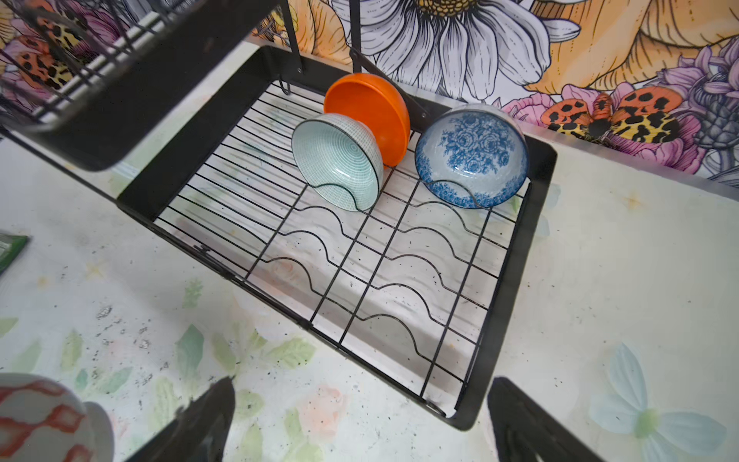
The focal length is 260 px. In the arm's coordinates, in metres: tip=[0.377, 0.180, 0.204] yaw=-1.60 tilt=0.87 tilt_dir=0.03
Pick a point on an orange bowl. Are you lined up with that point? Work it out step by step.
Orange bowl: pixel (363, 97)
Spot straight below the gripper: (371, 372)
Offset right in the image ≈ -0.002 m
Offset up in the image ≈ 0.271 m
Image right, in the arm's axes = (cos(yaw), sin(yaw)) = (cos(-1.60), sin(-1.60)) = (-0.029, -1.000)
Image up, in the arm's axes = (-sin(yaw), cos(yaw)) = (1.000, -0.029)
Move = offset right × image right + offset up × image up = -0.002 × (-0.029, -1.000) + 0.271 × (1.000, -0.029) = (0.271, -0.006) m
New position = tip + move = (0.377, 0.180) + (0.271, -0.006) = (0.648, 0.174) m
Length of the move = √(0.271² + (-0.006)²) = 0.271 m
Lined up (within 0.02 m)? 0.271 ≥ 0.02, so no
